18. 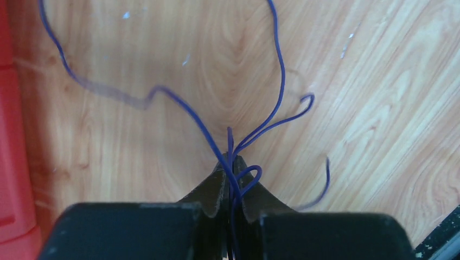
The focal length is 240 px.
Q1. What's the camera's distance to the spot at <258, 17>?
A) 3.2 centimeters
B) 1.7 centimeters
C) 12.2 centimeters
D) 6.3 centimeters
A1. C) 12.2 centimeters

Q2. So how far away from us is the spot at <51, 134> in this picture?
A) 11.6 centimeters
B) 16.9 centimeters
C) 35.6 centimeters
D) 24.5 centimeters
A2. B) 16.9 centimeters

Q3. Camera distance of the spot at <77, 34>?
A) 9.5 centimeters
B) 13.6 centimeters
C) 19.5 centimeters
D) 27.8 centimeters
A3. B) 13.6 centimeters

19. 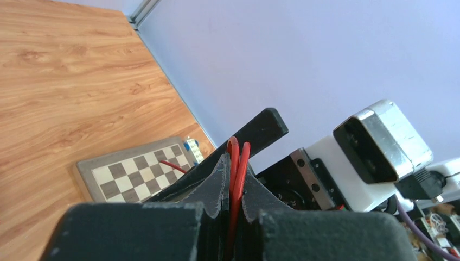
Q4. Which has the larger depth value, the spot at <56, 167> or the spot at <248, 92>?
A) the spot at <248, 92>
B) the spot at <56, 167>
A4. A) the spot at <248, 92>

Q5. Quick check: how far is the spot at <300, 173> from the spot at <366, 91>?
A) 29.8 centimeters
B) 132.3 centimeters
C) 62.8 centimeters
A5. C) 62.8 centimeters

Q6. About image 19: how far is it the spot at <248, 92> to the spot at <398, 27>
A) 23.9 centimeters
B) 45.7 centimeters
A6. B) 45.7 centimeters

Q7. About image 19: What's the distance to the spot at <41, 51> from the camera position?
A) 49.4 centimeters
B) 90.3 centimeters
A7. A) 49.4 centimeters

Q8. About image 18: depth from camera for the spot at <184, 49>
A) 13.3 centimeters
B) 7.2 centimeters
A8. A) 13.3 centimeters

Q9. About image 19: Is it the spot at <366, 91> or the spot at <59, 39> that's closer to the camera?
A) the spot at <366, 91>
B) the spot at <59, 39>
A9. B) the spot at <59, 39>

